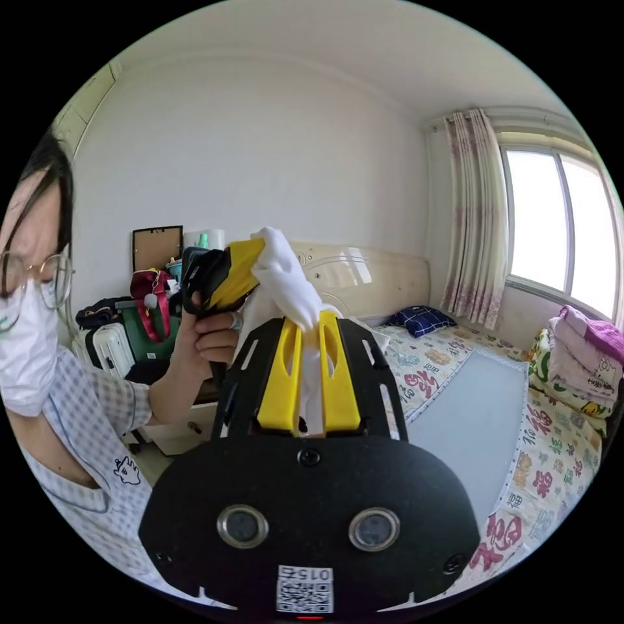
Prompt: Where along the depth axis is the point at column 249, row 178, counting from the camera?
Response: 106.7 cm.

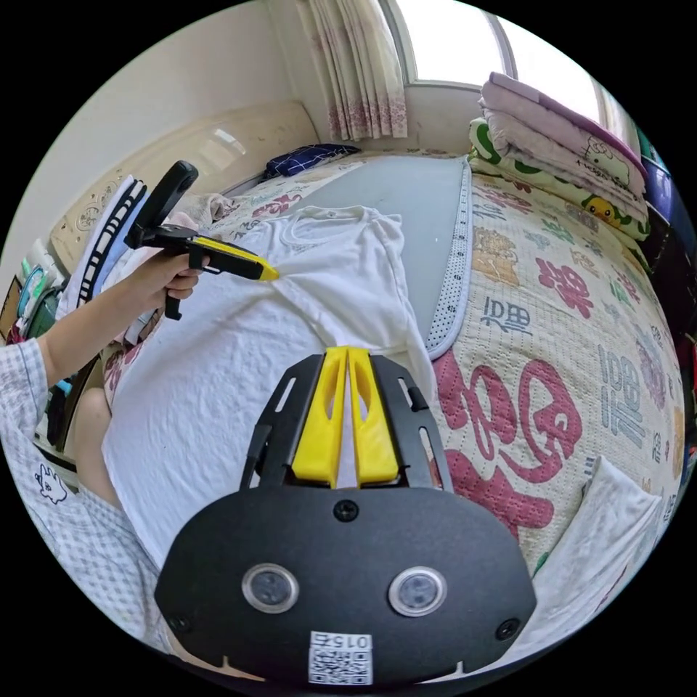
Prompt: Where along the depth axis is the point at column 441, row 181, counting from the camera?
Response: 49.8 cm.

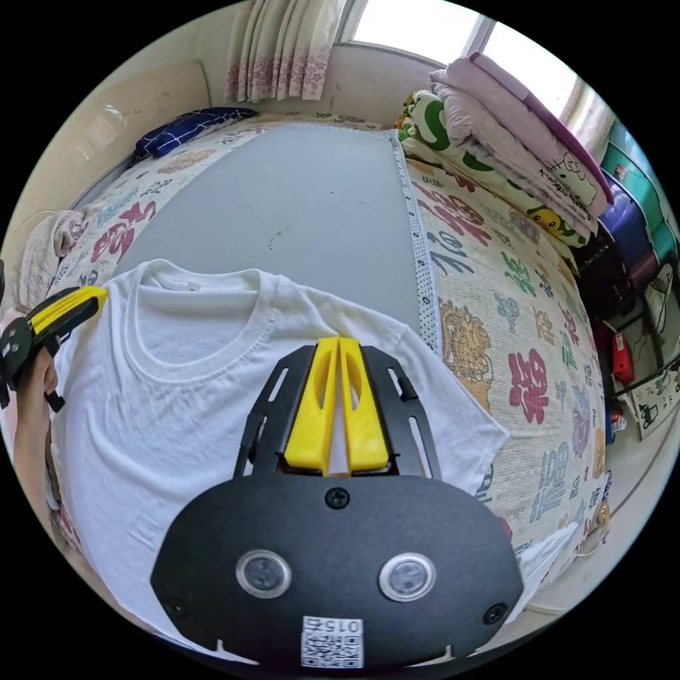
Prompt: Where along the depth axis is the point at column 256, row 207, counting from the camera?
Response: 26.6 cm.

